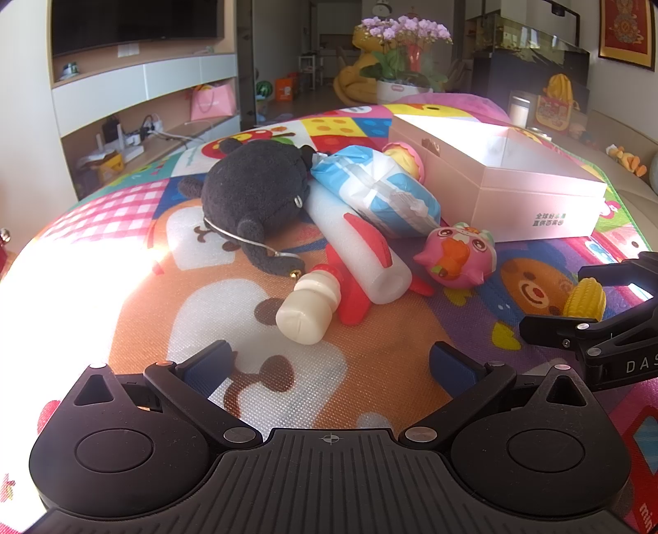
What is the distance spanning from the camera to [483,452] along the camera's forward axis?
0.051 m

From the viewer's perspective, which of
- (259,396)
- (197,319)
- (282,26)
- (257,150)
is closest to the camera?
(259,396)

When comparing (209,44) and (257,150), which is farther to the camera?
(209,44)

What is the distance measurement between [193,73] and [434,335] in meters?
1.972

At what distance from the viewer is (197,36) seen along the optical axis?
1.471 meters

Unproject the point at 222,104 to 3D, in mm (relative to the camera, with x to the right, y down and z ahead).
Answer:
(-791, -1225, 1930)

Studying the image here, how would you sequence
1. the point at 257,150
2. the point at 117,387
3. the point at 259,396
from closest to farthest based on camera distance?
the point at 117,387
the point at 259,396
the point at 257,150

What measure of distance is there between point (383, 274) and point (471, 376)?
3.18 inches

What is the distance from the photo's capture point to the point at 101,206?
0.932ft

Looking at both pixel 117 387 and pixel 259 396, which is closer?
pixel 117 387

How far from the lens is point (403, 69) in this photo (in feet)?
3.581

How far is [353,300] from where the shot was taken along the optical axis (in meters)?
0.175

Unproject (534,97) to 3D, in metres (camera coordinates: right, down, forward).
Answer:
(1.396, -1.184, 1.501)

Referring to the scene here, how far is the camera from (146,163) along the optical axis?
4.100ft

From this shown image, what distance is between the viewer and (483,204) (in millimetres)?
212

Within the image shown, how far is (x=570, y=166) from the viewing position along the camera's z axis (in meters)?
0.270

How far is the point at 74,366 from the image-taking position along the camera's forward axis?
0.134 metres

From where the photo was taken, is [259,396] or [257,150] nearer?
[259,396]

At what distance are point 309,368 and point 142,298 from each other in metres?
0.126

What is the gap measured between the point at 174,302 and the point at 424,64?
137.2 centimetres

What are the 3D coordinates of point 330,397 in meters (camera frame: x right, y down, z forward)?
(0.001, 0.059, 0.136)

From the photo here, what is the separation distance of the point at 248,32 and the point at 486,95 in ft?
6.671

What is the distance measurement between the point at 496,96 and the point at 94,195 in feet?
8.065
